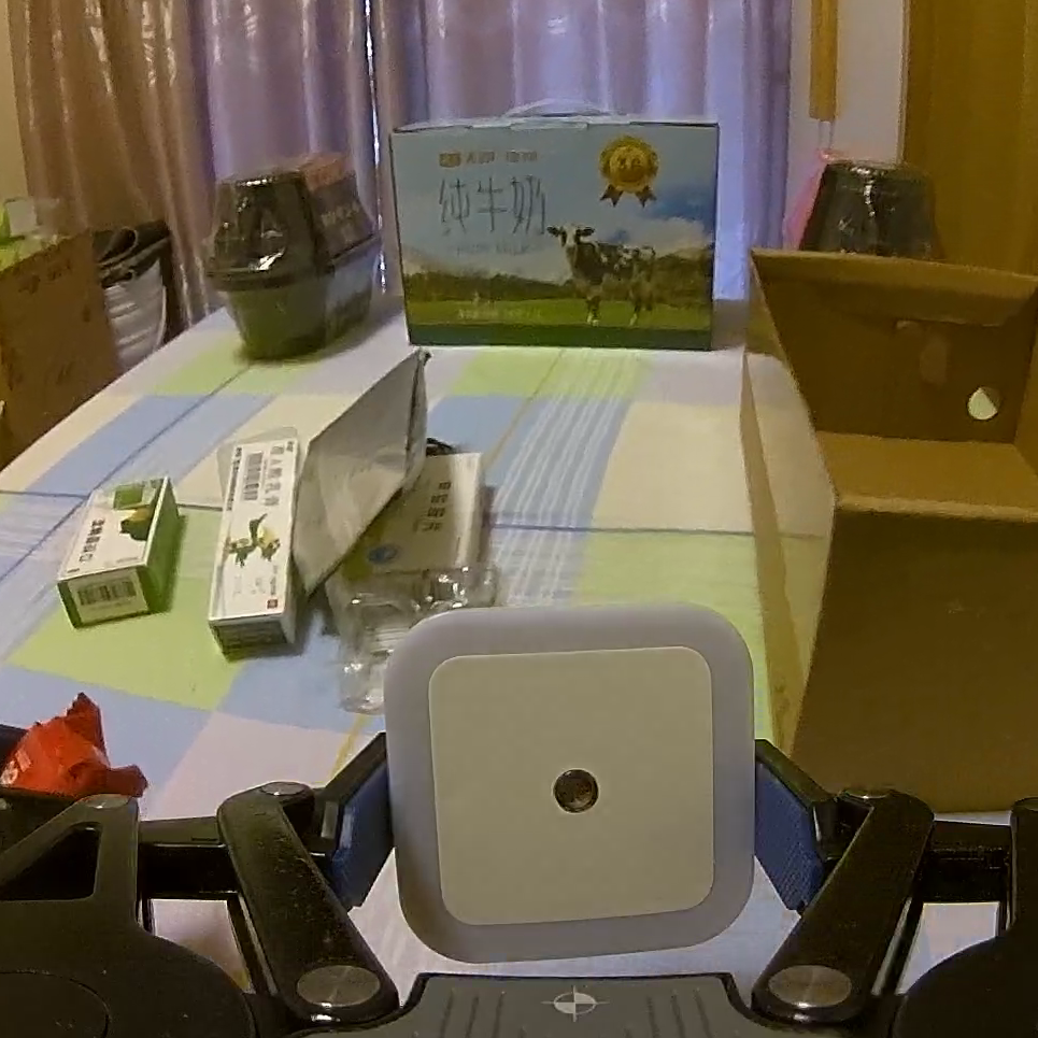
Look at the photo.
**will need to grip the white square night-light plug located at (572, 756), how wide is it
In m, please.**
0.055 m, roughly.

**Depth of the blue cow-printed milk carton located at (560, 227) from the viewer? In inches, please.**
Looks like 24.6 in.

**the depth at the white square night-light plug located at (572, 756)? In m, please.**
0.117 m.

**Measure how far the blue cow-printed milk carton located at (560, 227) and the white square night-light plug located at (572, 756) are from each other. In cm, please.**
Looks like 59.2 cm.

